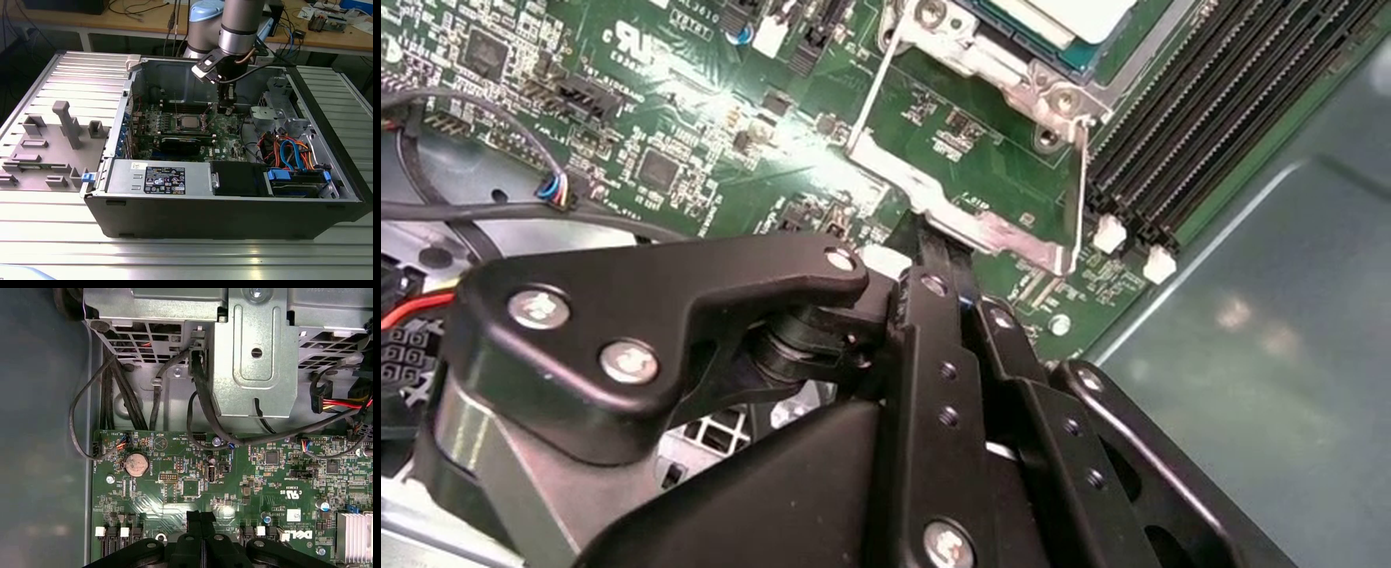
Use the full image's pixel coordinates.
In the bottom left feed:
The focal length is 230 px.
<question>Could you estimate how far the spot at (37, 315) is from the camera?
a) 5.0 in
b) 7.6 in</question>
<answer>a</answer>
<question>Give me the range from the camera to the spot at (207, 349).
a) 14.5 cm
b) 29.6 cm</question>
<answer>a</answer>
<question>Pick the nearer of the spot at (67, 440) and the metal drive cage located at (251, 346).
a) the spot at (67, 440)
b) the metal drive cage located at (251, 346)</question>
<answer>b</answer>
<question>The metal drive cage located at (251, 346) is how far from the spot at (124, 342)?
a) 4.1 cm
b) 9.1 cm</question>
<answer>b</answer>
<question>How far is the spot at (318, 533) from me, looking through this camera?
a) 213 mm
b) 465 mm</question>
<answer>a</answer>
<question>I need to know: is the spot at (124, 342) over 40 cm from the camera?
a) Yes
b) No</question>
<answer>b</answer>
